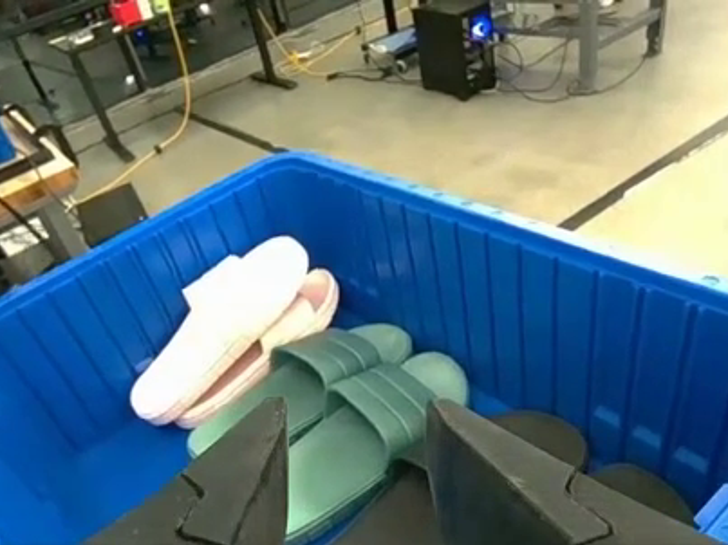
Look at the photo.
Input: How far away from the viewer does the pale pink slide at (242, 295) sit?
Output: around 23.4 inches
Input: How far away from the viewer does the strap at (383, 394) sit?
Output: around 19.9 inches
Input: What length does the pale pink slide at (242, 295) have?
Output: around 9.5 inches
